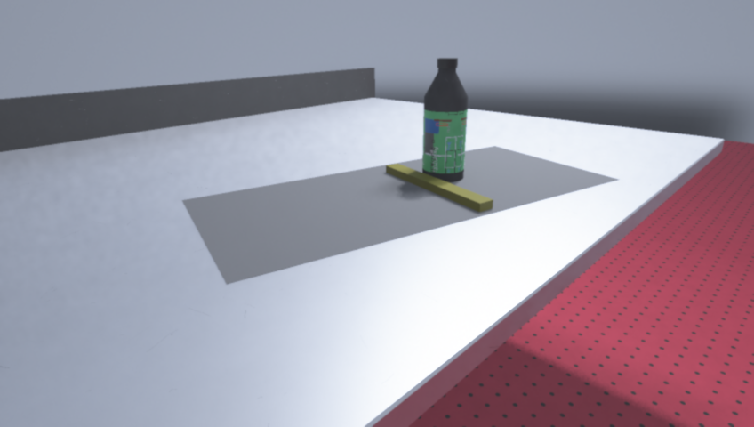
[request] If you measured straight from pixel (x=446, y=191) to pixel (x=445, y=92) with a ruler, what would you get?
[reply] 14 cm
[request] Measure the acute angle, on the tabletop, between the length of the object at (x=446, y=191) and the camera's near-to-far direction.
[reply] 32 deg
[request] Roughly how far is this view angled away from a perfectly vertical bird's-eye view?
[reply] 68 deg
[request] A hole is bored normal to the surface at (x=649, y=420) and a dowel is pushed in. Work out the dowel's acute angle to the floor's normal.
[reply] 0 deg
